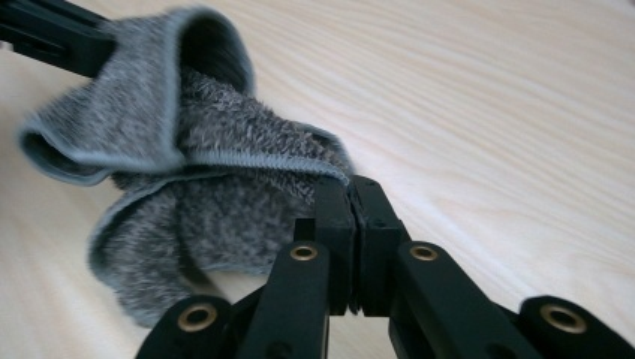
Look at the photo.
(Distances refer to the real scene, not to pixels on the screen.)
dist the point at [385, 259] to the point at [301, 180]? A rough figure will do.
Answer:
Measured in 3D, the distance from the point at [385, 259] to the point at [301, 180] is 2 inches.
Tell me how far it is between the point at [372, 112] and the point at [20, 187]. A rough figure will do.
Answer:
Going straight from the point at [372, 112] to the point at [20, 187] covers 10 inches.
Can you tell how far the point at [301, 180] is from the camera? A rough figure will do.
Answer:
From the viewpoint of this photo, the point at [301, 180] is 5 inches away.
Measure the point at [328, 174] to the point at [554, 187], straight line. A rough figure will do.
Answer:
From the point at [328, 174] to the point at [554, 187] it is 6 inches.
Depth of the point at [554, 187] from the viewer? A rough figure will do.
Answer:
In camera coordinates, the point at [554, 187] has a depth of 8 inches.
